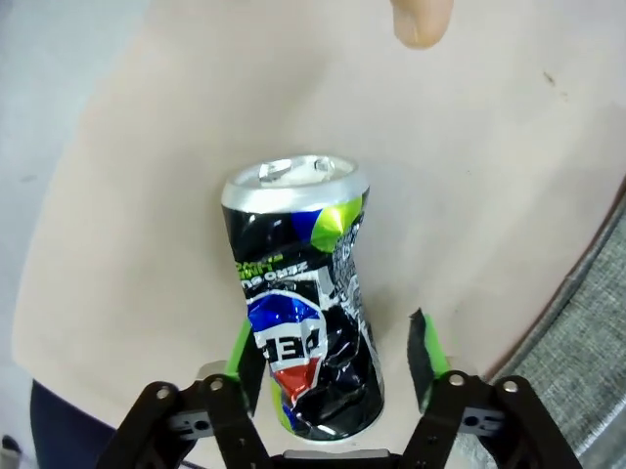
(1) Compute the depth of the spot at pixel (340,72) in camera coordinates. A rough figure will do. Spell it out.
Solution: thirteen centimetres
(2) between the spot at pixel (92,301) and the spot at pixel (232,377) which is further from camera
Solution: the spot at pixel (92,301)
(3) Depth estimate for the spot at pixel (519,149), please. A rough figure will do. Spell it out.
Solution: fifteen centimetres
(4) What's the distance to the spot at pixel (571,68) from the camera position? A rough figure will do. Spell it out.
Solution: fourteen centimetres
(5) Need depth of the spot at pixel (501,77) from the camera. A rough figure will do. Spell it out.
Solution: fourteen centimetres
(6) How far is the spot at pixel (232,377) away from the spot at pixel (501,77)? A rough figure will do. Spell it out.
Solution: seventeen centimetres
(7) Please tell me the depth of the spot at pixel (200,90) as seen from the camera. A rough figure will do. Spell it out.
Solution: thirteen centimetres
